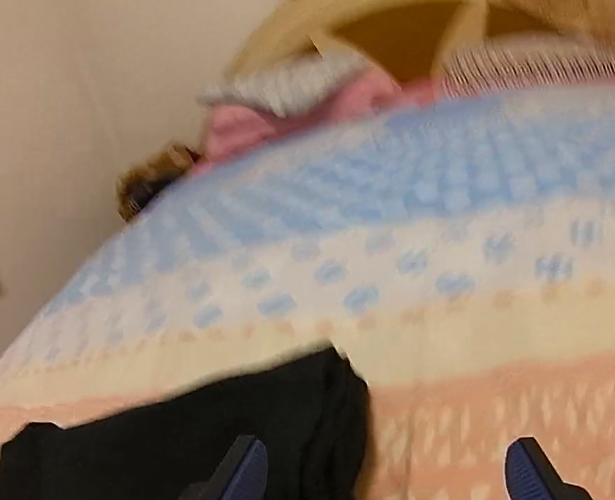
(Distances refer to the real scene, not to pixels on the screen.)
> Tell me the distance between the spot at pixel <208, 64> and the spot at pixel <118, 367>.
Approximately 1569 mm.
> Does the spot at pixel <92, 236> lie farther from the camera than the spot at pixel <325, 285>? Return a boolean.
True
> The spot at pixel <118, 367> is how far from the camera?
Approximately 363 mm.
> When you look at this picture and think about how far things are from the camera, which would you say is nearer, the spot at pixel <393, 371> or the spot at pixel <208, 64>?
The spot at pixel <393, 371>.
> Distance of the spot at pixel <282, 427> from the lens?
Approximately 184 mm.
